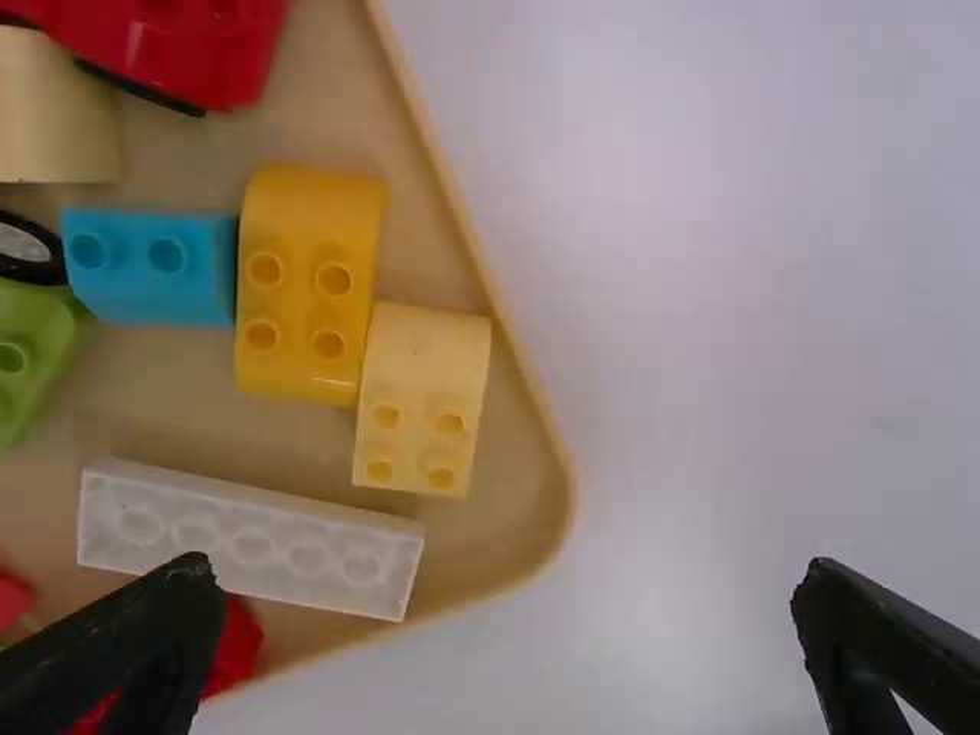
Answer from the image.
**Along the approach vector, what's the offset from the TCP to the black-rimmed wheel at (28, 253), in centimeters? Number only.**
7.4

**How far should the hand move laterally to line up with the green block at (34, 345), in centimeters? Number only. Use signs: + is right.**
-11.5

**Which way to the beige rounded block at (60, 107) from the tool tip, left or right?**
left

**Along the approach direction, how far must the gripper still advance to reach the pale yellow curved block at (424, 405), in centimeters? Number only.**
6.5

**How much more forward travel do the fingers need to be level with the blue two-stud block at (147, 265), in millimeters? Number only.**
58

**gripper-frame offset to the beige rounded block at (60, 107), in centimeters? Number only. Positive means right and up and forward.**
-10.1, 6.8, 7.8

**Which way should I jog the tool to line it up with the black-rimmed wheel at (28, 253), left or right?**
left

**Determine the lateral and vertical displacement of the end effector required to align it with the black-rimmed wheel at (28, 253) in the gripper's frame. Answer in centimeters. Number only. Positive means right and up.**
-11.7, 3.5

